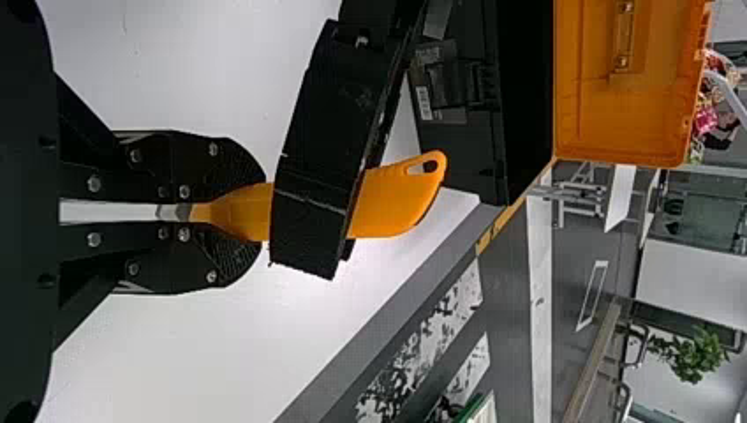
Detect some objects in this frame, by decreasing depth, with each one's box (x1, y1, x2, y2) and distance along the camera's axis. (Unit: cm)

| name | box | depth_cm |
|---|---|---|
| green potted plant | [648, 326, 729, 384] | 687.8 |
| orange plastic box | [555, 0, 712, 167] | 54.6 |

